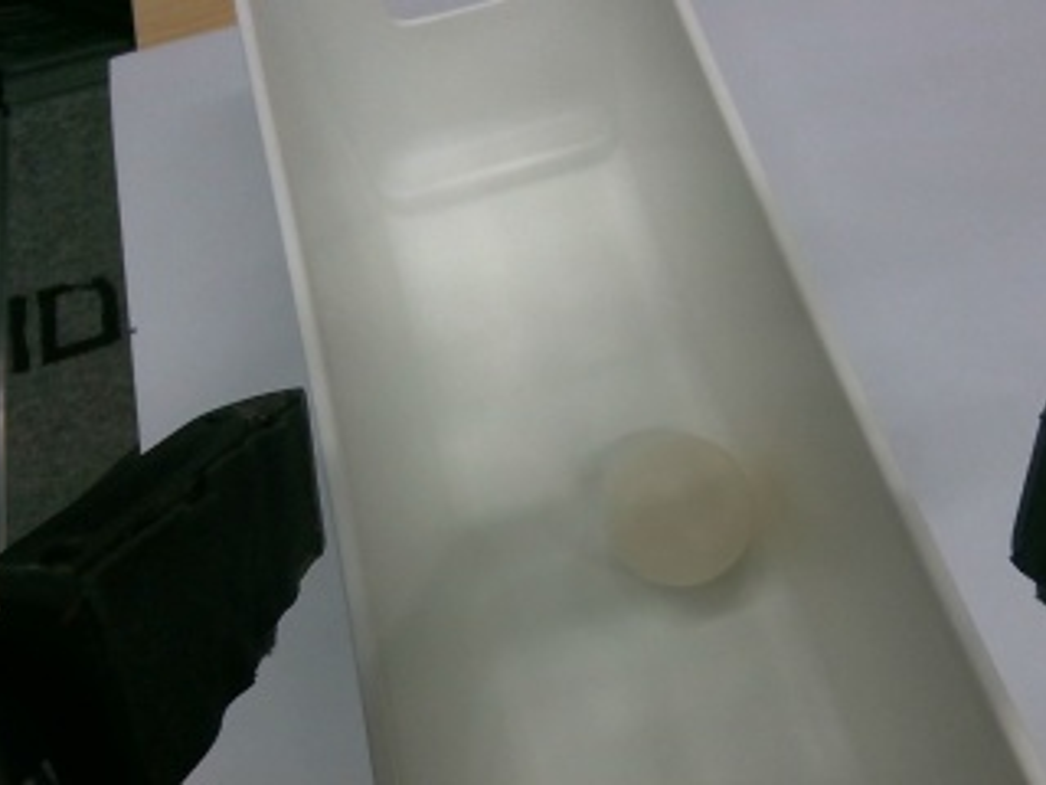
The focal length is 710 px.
**Question:** What is the distance between the camera and the long white rectangular plastic tray in cm?
**Answer:** approximately 21.8 centimeters

**Question:** How far apart are the long white rectangular plastic tray at 593,439 and the white ball at 681,498 in real space, point to point in cm?
**Answer:** approximately 3.2 centimeters

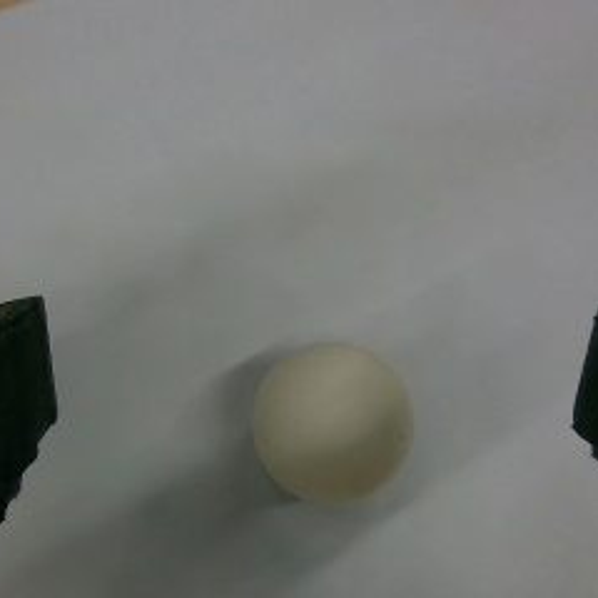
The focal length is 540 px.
**Question:** What is the distance between the camera and the cream-coloured ball in cm?
**Answer:** approximately 12.1 centimeters

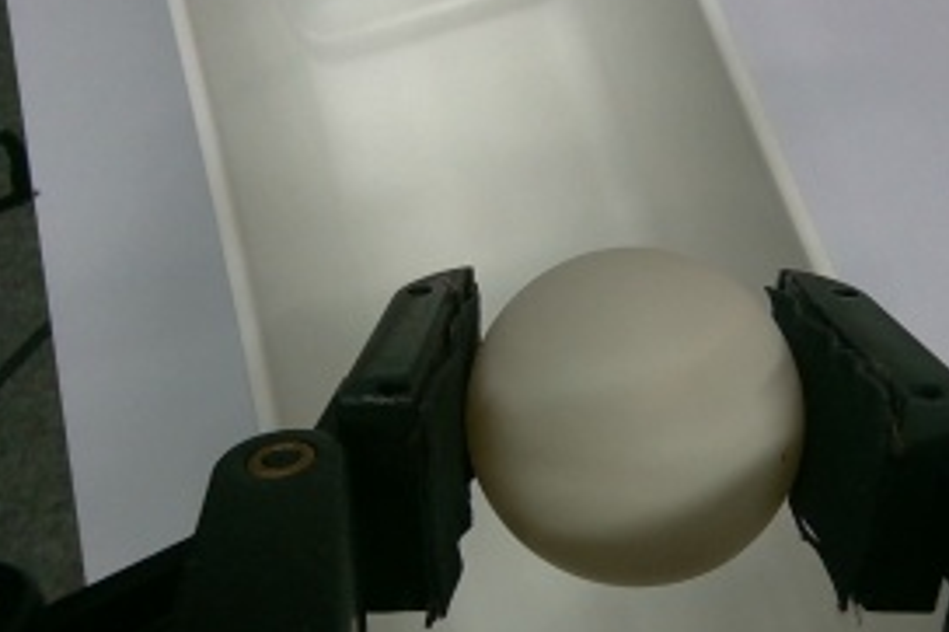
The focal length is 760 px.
**Question:** What is the distance between the camera and the long white tray in cm?
**Answer:** approximately 23.2 centimeters

